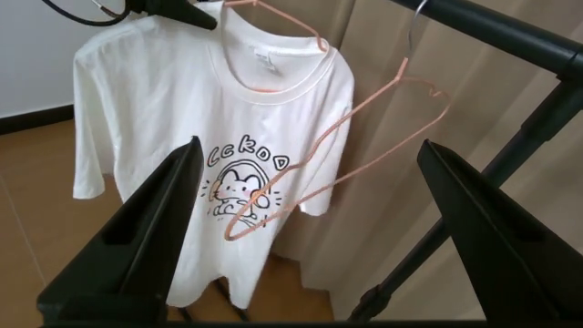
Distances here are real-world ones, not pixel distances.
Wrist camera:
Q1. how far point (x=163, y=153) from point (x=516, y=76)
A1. 0.662 m

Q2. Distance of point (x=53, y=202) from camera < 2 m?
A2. yes

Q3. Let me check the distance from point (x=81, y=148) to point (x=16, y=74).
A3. About 1.131 m apart.

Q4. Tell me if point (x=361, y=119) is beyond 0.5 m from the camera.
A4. yes

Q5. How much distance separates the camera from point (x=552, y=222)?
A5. Close to 0.580 m.

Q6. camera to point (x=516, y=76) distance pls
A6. Roughly 0.545 m from the viewpoint.

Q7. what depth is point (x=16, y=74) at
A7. Looks like 1.191 m.

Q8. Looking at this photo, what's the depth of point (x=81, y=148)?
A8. 0.453 m or so.

